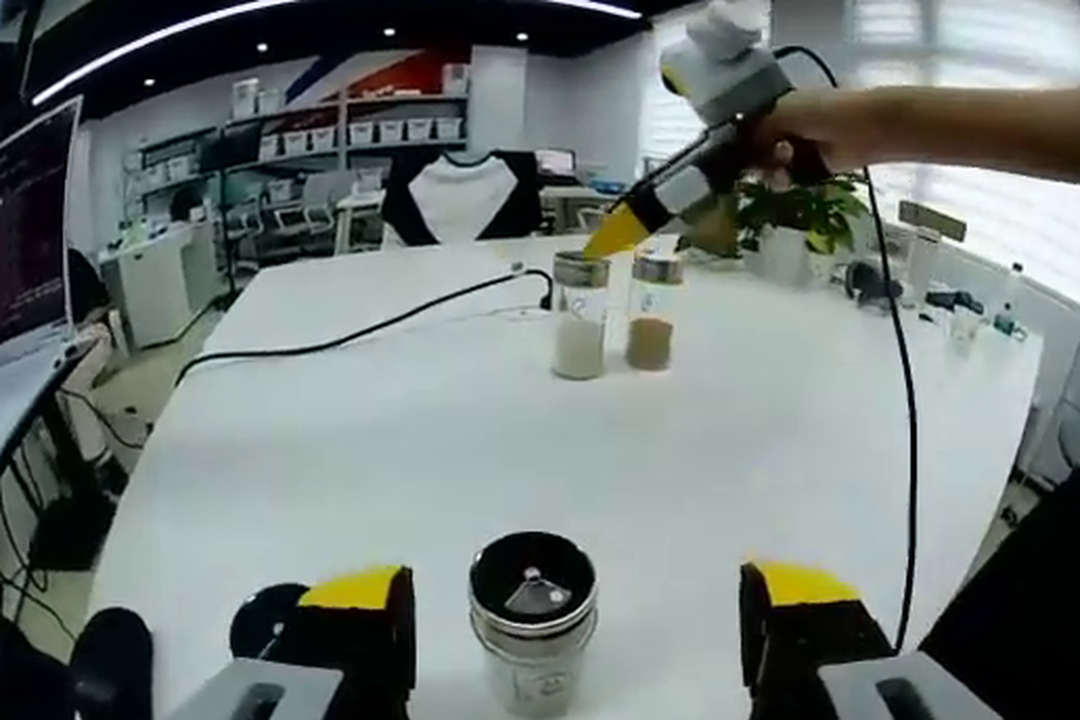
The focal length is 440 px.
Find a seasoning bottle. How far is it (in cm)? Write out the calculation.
Location: (582, 277)
Edges: (580, 252), (580, 377)
Size in the image = 377 − 252 = 125 px
True size ≈ 12.6 cm
Distance from the camera = focal length × true size / size in the image = 440 × 12.6 / 125 = 44.4 cm
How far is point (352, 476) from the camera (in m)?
0.29
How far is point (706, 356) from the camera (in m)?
0.53
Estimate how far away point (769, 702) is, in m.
0.06
